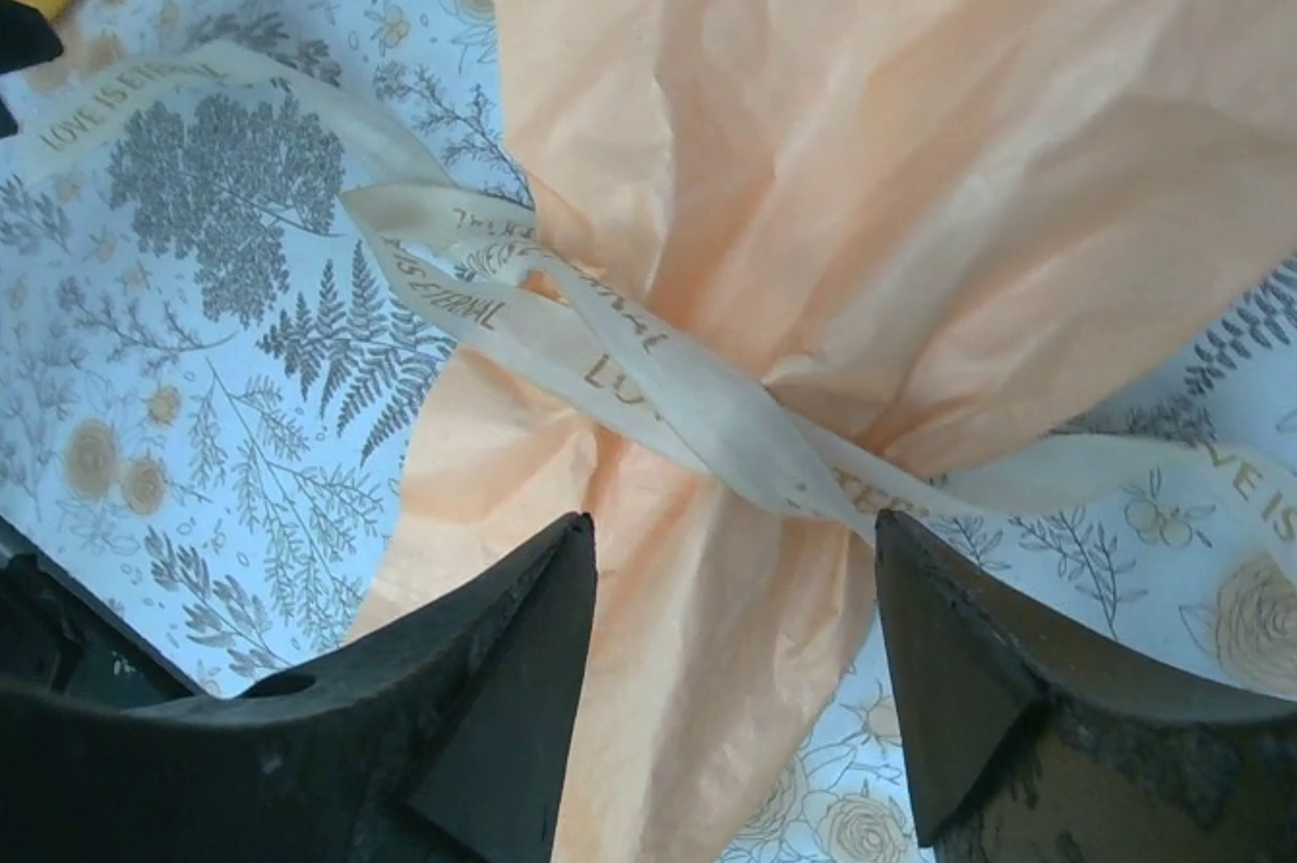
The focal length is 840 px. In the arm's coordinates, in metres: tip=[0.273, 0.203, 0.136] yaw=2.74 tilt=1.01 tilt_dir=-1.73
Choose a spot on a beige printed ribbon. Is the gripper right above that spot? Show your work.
Beige printed ribbon: at (583, 347)
Spot straight below the gripper: (825, 520)
Gap right in the picture ≈ -0.065 m
Gap up in the picture ≈ 0.046 m
Picture right, in the arm's axes = (cos(yaw), sin(yaw)) = (cos(2.74), sin(2.74)) = (-0.920, 0.391)
Picture up, in the arm's axes = (-sin(yaw), cos(yaw)) = (-0.391, -0.920)
Move = gap right · picture right + gap up · picture up = -0.065 · (-0.920, 0.391) + 0.046 · (-0.391, -0.920) = (0.042, -0.068) m
Target = tip + move = (0.273, 0.203) + (0.042, -0.068) = (0.315, 0.135) m
Distance to move = √(0.042² + (-0.068)²) = 0.080 m
Lined up (within 0.02 m)? 0.080 ≥ 0.02, so no
